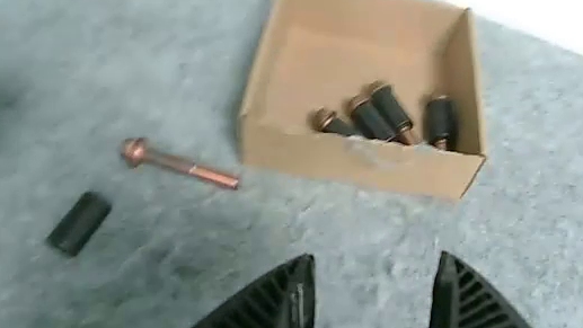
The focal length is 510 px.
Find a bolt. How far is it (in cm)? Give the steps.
Location: (173, 164)
Edge pixels: (122, 148), (226, 172)
Apparent size = √((226 - 122)² + (172 - 148)²) = 107 px
Actual size ≈ 6.3 cm
Depth = focal length · actual size / apparent size = 510 · 6.3 / 107 = 30.0 cm
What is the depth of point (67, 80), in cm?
34.5
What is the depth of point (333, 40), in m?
0.41
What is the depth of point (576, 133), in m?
0.39
